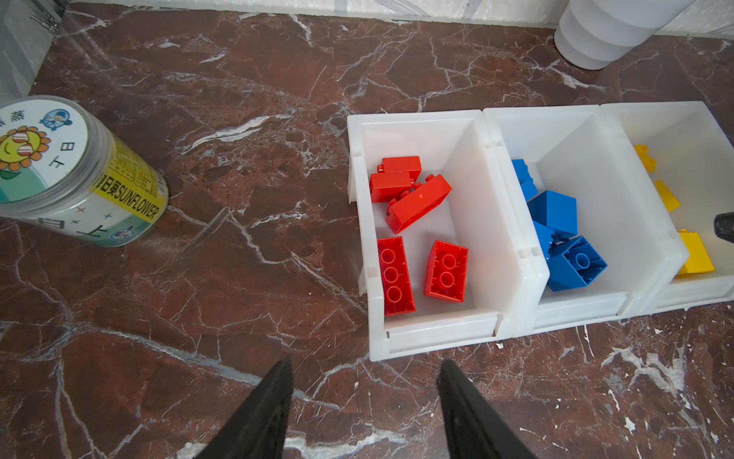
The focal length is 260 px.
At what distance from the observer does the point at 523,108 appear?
23.4 cm

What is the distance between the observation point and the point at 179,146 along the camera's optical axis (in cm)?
27.9

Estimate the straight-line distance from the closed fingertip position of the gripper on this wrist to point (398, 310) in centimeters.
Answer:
13.1

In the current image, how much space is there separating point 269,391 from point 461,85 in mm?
384

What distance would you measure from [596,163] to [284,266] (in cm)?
31.0

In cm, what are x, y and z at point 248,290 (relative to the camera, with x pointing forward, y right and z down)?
(23.8, -10.8, 5.4)

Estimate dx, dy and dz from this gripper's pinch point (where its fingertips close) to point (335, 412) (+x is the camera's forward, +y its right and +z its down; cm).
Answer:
(12.0, -2.5, 9.2)

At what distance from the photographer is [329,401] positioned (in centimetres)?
21.6

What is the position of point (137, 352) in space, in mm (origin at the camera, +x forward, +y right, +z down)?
(214, -191, 97)

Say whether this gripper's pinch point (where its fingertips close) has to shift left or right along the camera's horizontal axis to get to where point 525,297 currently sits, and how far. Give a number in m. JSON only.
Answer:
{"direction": "right", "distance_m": 0.120}

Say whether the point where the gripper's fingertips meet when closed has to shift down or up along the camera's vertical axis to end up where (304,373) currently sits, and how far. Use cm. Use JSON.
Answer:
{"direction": "down", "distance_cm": 6.6}

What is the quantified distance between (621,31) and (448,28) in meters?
0.210

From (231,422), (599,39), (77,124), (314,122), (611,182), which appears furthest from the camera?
(599,39)

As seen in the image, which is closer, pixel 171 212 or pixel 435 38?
pixel 171 212

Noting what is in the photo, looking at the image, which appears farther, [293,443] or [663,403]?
[663,403]

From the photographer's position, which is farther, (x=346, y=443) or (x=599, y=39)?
(x=599, y=39)

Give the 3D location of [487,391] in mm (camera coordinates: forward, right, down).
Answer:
(230, 109, 136)

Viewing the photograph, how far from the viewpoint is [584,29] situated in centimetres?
34.0

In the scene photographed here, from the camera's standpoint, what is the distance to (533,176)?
0.305 metres

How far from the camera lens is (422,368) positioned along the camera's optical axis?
0.757 feet

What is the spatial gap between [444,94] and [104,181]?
14.05 inches

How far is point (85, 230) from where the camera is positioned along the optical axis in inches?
8.02

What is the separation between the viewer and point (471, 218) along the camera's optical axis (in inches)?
9.53

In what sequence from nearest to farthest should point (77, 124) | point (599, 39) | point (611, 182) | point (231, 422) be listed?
1. point (231, 422)
2. point (77, 124)
3. point (611, 182)
4. point (599, 39)

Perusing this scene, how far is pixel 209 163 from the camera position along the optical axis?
276mm

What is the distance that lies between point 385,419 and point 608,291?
8.96 inches

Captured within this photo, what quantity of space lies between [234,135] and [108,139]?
0.113m
